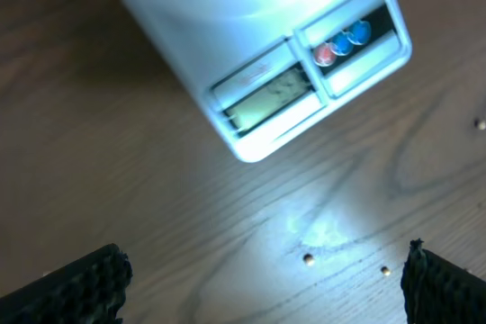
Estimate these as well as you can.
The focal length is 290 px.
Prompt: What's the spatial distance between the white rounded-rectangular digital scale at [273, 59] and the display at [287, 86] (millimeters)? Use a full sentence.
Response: Taking depth into account, the white rounded-rectangular digital scale at [273, 59] and the display at [287, 86] are 21 millimeters apart.

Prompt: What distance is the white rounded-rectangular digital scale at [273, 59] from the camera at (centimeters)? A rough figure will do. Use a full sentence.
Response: The white rounded-rectangular digital scale at [273, 59] appears at a camera distance of 20 centimeters.

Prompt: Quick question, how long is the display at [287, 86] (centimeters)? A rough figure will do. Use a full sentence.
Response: The overall length of the display at [287, 86] works out to 6 centimeters.

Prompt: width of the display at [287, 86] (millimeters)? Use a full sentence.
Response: The physical width of the display at [287, 86] comes out to 20 millimeters.

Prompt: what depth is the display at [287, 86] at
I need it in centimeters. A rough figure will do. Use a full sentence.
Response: Seen from the camera, the display at [287, 86] lies at a depth of 20 centimeters.

